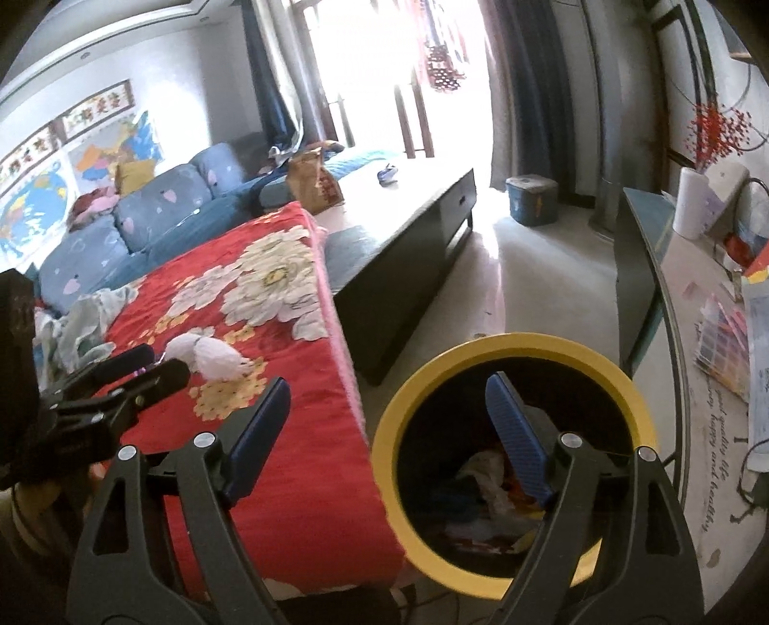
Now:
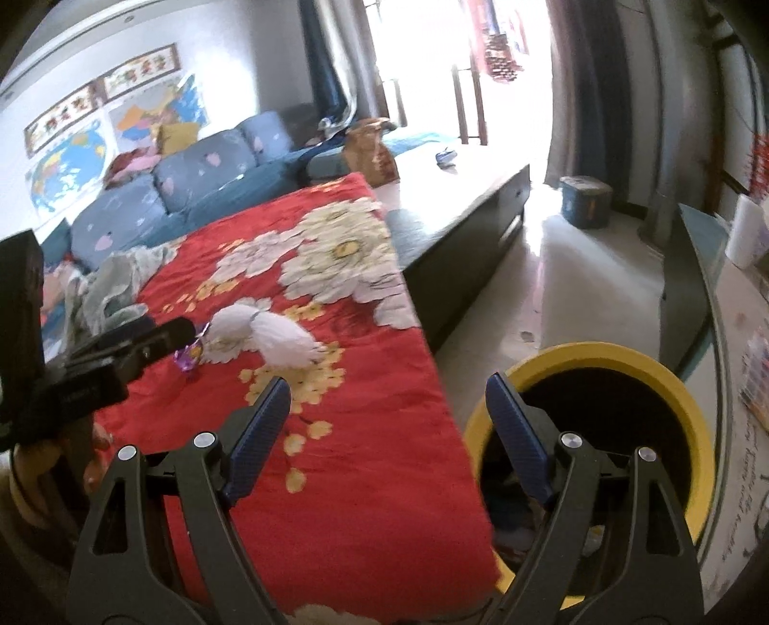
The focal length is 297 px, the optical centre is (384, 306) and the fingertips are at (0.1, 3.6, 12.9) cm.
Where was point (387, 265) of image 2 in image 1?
[307, 286]
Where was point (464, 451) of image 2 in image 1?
[361, 438]
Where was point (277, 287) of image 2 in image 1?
[219, 316]
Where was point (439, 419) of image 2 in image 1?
[338, 412]
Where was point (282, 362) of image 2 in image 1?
[216, 376]
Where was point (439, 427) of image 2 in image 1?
[337, 419]
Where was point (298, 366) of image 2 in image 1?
[230, 379]
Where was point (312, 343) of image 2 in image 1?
[240, 359]
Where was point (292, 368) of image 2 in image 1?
[225, 381]
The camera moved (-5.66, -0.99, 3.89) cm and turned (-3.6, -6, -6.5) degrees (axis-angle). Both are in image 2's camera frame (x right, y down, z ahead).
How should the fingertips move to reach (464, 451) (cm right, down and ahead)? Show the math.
In image 1: (361, 438)
Lens distortion: too large to triangulate
Depth ≈ 16.5 cm
Right of the camera ≈ 5.0 cm
Down from the camera ≈ 9.0 cm
From the fingertips = (right, down, depth) - fingertips = (5.0, 9.0, 16.5) - (0.1, 3.6, 12.9) = (4.9, 5.4, 3.6) cm
Between the fingers? no
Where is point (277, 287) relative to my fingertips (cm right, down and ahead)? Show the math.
In image 1: (219, 316)
Lens distortion: too large to triangulate
Depth ≈ 34.4 cm
Right of the camera ≈ -13.0 cm
Down from the camera ≈ -2.3 cm
From the fingertips = (right, down, depth) - fingertips = (-13.0, -2.3, 34.4) - (0.1, 3.6, 12.9) = (-13.1, -5.9, 21.5) cm
Between the fingers? no
